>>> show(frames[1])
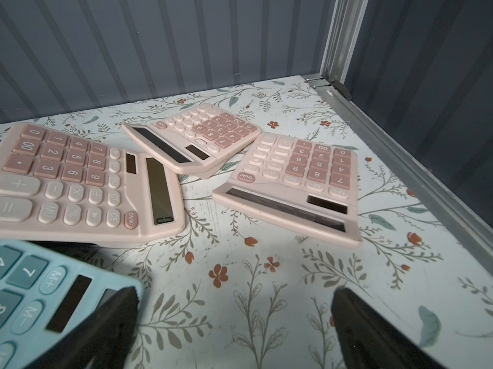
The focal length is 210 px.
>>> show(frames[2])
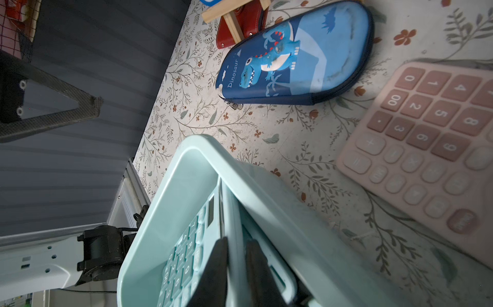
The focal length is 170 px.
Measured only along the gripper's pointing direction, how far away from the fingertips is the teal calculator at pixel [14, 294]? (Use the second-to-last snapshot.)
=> Around 0.026 metres.
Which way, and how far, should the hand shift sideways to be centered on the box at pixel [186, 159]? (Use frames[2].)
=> Left by 0.048 metres.
